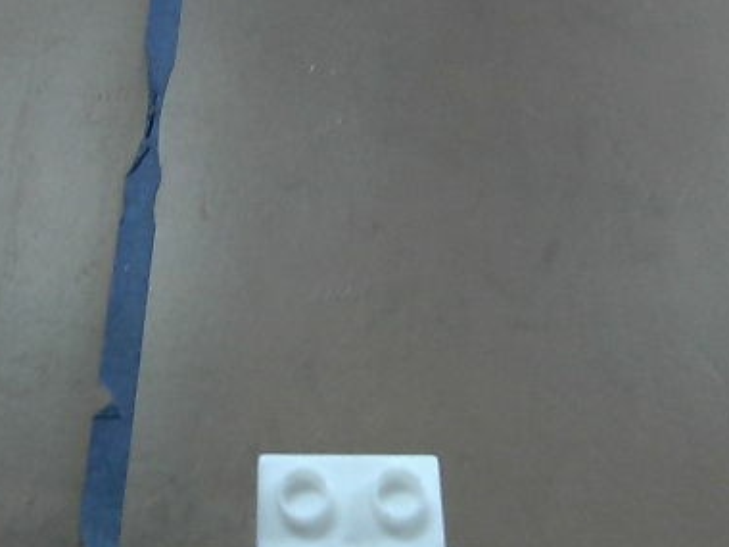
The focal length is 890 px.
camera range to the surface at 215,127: 10 inches
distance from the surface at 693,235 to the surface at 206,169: 5 inches
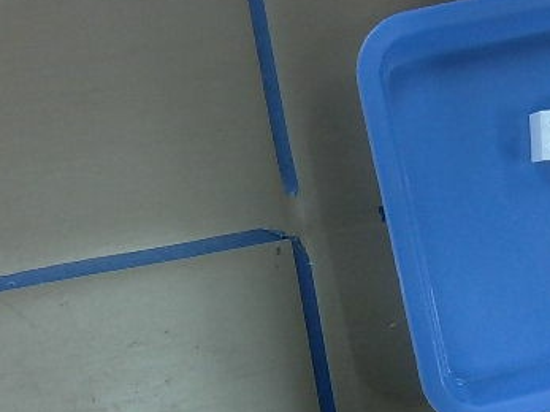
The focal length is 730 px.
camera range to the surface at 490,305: 19 inches
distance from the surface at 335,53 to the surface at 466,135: 4 inches
